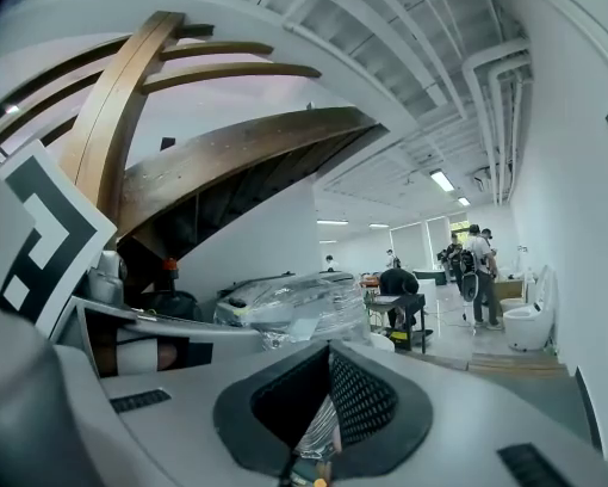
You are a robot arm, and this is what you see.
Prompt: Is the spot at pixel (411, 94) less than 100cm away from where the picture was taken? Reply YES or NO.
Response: NO

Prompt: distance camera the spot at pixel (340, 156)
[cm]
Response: 210.7cm

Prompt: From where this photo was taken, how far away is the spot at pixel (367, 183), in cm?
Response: 316.0cm

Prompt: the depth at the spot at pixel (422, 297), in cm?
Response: 185.8cm

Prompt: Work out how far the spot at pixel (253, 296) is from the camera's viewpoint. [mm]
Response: 709mm

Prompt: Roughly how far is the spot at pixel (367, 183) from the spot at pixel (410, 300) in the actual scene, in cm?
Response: 224.7cm

